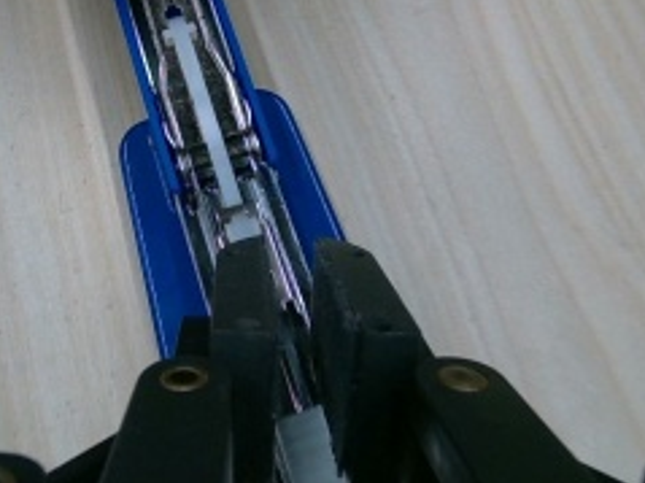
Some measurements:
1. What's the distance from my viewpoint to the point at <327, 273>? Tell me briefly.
Its depth is about 3.6 inches.
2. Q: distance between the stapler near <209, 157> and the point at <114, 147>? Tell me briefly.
Approximately 1.8 inches.
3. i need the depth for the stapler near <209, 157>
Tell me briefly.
It's 5.1 inches away.
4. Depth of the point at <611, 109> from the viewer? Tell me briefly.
The camera is 7.2 inches from the point at <611, 109>.
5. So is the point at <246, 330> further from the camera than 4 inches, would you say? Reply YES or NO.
NO
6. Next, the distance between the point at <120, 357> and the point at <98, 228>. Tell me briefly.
Just about 1.4 inches.
